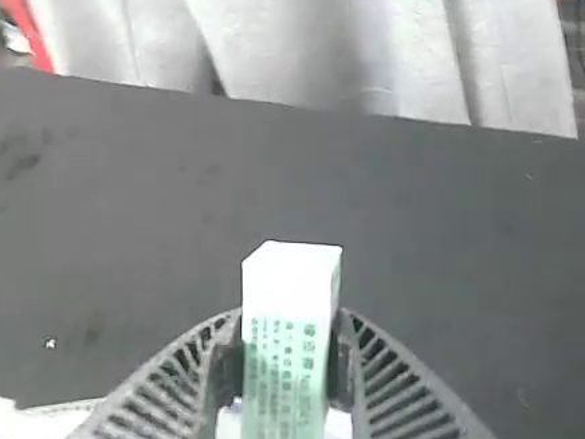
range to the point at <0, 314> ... 18.4 in
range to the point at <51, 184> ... 20.4 in
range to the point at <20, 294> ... 18.5 in
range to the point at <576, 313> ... 13.7 in
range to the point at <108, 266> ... 18.1 in
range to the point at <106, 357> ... 16.6 in
